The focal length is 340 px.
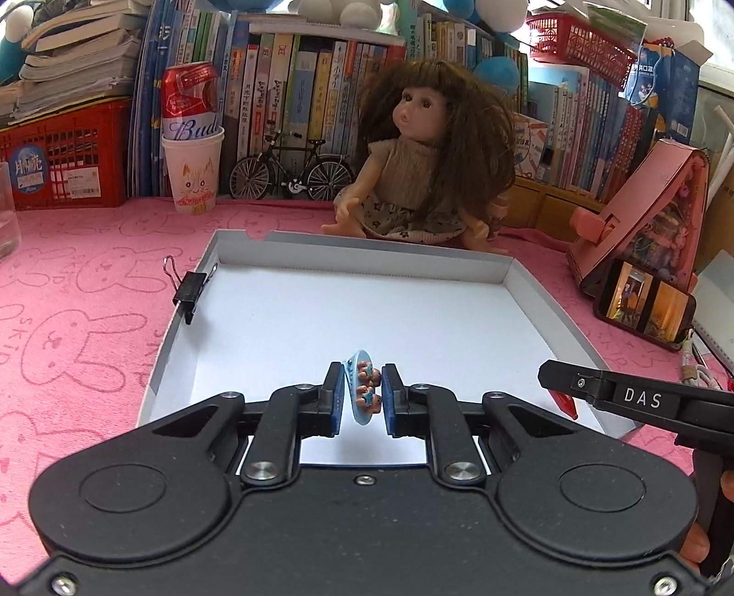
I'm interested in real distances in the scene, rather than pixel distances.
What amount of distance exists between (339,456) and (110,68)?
1.547 ft

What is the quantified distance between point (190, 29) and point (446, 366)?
1.548ft

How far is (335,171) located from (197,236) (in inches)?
8.09

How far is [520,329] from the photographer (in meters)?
0.290

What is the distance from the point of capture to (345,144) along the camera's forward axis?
1.452 feet

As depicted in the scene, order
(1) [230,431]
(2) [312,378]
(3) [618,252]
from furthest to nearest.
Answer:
(3) [618,252], (2) [312,378], (1) [230,431]

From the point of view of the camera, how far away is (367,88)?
1.204 ft

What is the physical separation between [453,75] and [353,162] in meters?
0.190

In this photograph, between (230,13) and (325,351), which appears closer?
(325,351)

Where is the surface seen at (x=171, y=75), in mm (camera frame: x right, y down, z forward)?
(-206, -227, 268)

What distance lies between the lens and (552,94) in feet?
1.372

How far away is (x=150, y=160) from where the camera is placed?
0.371 meters

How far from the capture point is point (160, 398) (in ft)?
0.470

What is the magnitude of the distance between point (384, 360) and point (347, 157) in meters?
0.314

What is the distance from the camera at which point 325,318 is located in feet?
0.841

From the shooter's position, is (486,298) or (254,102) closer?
(486,298)

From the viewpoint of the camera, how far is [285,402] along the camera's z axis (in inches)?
3.49

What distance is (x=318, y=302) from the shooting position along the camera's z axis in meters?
0.270

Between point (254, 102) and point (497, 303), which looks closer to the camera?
point (497, 303)

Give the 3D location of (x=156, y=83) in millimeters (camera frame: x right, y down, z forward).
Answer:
(-263, -259, 313)

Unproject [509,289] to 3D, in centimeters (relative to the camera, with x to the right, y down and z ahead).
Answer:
(15.4, 0.0, 34.2)

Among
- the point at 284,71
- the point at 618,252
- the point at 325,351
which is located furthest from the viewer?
the point at 284,71

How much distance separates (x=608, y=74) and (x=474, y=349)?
59.1cm
